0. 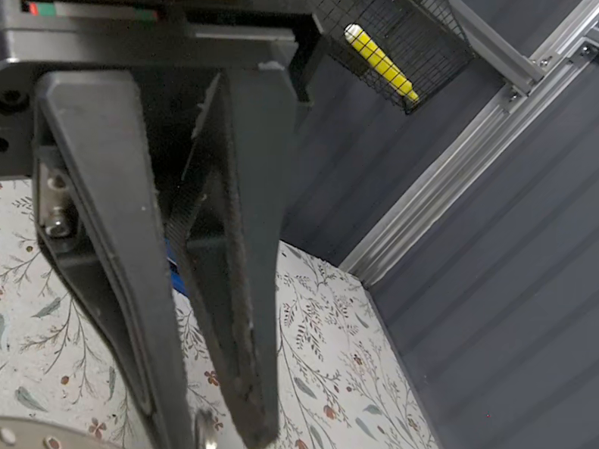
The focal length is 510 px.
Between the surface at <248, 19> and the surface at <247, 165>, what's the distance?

47 mm

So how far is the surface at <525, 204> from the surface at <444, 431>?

305 mm

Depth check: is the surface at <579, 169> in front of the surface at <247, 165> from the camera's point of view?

no

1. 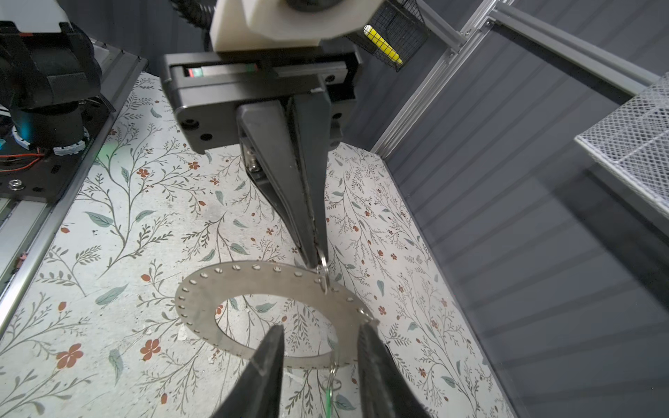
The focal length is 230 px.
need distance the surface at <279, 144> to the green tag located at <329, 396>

315 mm

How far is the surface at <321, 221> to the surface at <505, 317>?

593 mm

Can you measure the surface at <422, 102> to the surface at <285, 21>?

801 mm

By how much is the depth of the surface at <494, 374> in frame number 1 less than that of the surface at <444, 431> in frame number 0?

228 mm

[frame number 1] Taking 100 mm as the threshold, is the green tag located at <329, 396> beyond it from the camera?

yes

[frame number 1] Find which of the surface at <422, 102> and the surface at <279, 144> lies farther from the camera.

the surface at <422, 102>

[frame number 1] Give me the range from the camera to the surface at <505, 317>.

504 mm

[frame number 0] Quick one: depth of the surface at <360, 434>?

573 mm

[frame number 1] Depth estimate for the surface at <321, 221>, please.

120 mm

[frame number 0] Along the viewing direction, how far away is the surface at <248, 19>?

144 mm

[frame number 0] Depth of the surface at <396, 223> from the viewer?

868 mm

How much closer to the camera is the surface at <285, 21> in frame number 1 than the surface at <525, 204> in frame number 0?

676 mm

